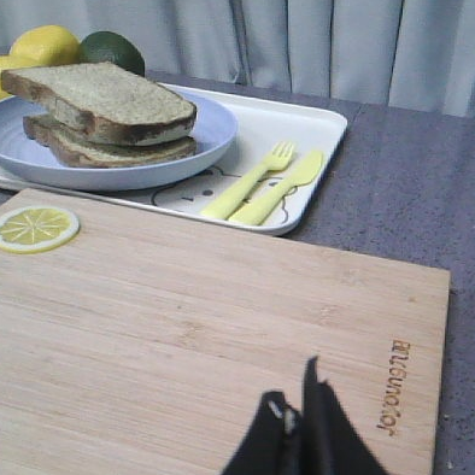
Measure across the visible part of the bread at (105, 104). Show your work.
True size ≈ 14.5 cm
Endpoints: (23, 68), (180, 137)
Apparent size = √((180 - 23)² + (137 - 68)²) = 171 px
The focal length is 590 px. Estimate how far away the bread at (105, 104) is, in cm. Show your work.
Depth = focal length × true size / apparent size = 590 × 14.5 / 171 = 50.0 cm
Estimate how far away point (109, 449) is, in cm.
27.6
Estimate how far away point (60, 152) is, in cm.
49.9
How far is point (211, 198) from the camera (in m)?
0.503
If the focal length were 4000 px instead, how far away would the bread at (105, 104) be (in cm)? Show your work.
Depth = focal length × true size / apparent size = 4000 × 14.5 / 171 = 339.2 cm
